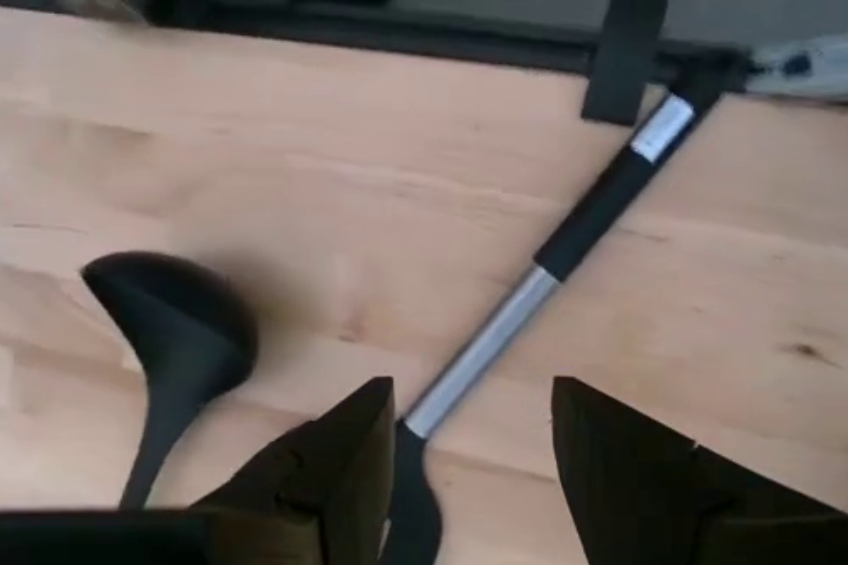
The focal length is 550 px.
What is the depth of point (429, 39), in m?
0.276
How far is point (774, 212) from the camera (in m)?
0.252
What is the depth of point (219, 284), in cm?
26.9
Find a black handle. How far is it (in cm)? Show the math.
Location: (694, 94)
Opposite edges: (546, 269), (726, 57)
Span in the image = sqrt((726 - 546)**2 + (269 - 57)**2) = 278 px
Physical span ~ 12.5 cm
Depth = focal length * physical span / span in the image = 550 * 12.5 / 278 = 24.7 cm
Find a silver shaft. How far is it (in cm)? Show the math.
Location: (528, 297)
Opposite edges: (412, 431), (548, 273)
Span in the image = sqrt((548 - 412)**2 + (431 - 273)**2) = 208 px
Physical span ~ 10.9 cm
Depth = focal length * physical span / span in the image = 550 * 10.9 / 208 = 28.8 cm
